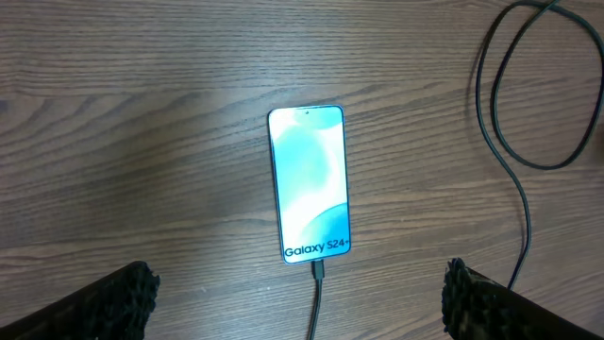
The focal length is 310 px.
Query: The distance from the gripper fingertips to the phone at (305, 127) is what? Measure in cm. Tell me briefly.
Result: My estimate: 21.8 centimeters.
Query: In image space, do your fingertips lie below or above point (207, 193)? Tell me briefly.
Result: In the picture, the fingertips are below point (207, 193).
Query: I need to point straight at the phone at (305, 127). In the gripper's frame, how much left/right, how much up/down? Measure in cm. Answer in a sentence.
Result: Go 0.3 centimeters right and 2.3 centimeters down.
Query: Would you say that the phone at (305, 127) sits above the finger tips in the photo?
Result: Yes.
